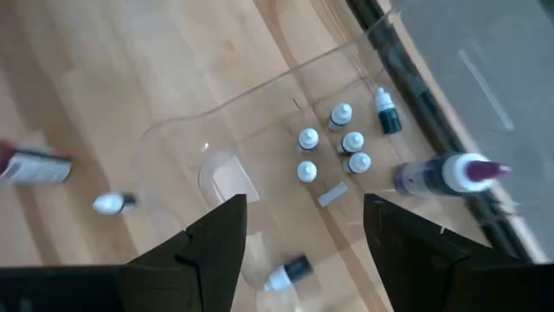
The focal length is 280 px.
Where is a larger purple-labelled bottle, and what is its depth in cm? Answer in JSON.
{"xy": [459, 174], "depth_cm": 19.3}
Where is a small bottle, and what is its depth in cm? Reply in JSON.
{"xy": [341, 113], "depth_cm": 25.5}
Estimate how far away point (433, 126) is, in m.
0.29
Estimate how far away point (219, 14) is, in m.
0.32
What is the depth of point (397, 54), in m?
0.31
